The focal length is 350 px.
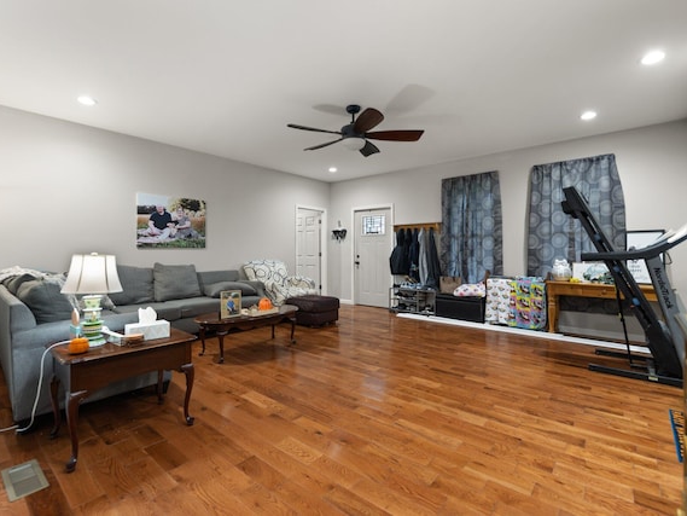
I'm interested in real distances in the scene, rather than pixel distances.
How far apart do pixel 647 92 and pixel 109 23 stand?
4.75 m

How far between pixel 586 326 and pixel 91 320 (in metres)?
5.55

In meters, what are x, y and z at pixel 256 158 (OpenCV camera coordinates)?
(-1.47, -1.66, 5.82)

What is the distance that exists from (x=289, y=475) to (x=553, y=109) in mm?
4317

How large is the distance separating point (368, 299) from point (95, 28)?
19.2 ft

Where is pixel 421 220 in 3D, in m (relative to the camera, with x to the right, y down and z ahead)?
(1.45, -0.69, 6.45)

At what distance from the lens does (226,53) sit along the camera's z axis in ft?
9.10

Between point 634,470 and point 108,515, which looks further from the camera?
point 634,470

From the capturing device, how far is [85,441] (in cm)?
207

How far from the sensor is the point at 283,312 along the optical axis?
4040 mm

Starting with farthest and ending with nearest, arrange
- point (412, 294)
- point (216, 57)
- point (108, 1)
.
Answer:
1. point (412, 294)
2. point (216, 57)
3. point (108, 1)

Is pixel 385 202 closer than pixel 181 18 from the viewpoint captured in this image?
No

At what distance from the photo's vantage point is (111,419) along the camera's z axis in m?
2.33

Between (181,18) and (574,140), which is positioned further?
(574,140)

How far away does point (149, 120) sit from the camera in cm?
413

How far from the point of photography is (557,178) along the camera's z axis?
4.95m

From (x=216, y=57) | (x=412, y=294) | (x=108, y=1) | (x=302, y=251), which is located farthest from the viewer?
(x=302, y=251)

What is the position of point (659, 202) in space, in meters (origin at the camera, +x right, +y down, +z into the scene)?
(3.91, -0.69, 4.33)

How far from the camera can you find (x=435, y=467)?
185 cm

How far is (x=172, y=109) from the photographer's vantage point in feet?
12.5

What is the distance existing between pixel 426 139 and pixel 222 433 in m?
4.29

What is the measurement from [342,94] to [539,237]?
11.7 feet

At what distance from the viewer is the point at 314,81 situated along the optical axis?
126 inches
